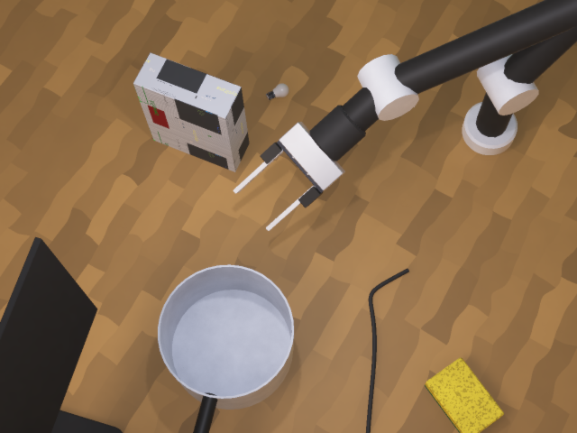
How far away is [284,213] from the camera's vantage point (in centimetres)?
147.2

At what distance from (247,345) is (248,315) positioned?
48 millimetres

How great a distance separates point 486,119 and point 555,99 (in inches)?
7.18

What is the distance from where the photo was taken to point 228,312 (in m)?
1.519

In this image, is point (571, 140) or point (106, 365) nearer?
point (106, 365)

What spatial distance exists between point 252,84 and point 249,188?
19.6cm

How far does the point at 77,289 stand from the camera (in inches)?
50.65

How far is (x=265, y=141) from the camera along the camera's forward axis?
1628mm

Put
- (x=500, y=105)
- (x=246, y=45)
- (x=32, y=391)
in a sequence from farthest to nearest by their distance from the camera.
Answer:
(x=246, y=45), (x=500, y=105), (x=32, y=391)

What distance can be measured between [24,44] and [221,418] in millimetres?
758

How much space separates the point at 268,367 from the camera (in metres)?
1.487

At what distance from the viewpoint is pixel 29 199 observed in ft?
5.249

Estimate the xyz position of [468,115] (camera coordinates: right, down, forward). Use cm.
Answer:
(30.2, -17.0, 159.9)

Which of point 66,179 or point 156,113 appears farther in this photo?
point 66,179

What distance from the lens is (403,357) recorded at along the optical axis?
1491 millimetres

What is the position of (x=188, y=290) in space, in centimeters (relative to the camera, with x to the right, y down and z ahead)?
(-15.3, 11.3, 146.1)

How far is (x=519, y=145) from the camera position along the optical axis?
5.298ft
